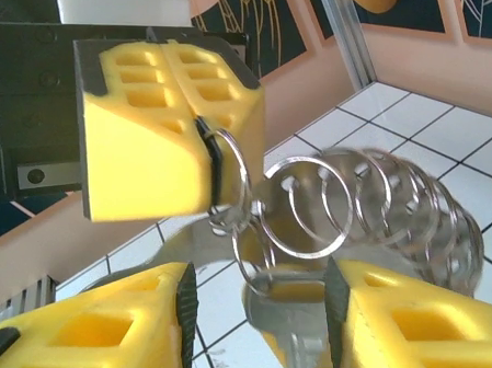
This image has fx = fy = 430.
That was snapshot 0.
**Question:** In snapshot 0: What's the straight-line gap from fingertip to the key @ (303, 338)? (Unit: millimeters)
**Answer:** about 19 mm

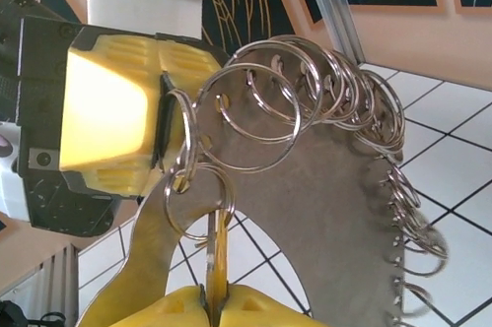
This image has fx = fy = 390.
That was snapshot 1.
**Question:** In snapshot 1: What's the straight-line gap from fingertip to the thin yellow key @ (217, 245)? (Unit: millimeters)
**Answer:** about 17 mm

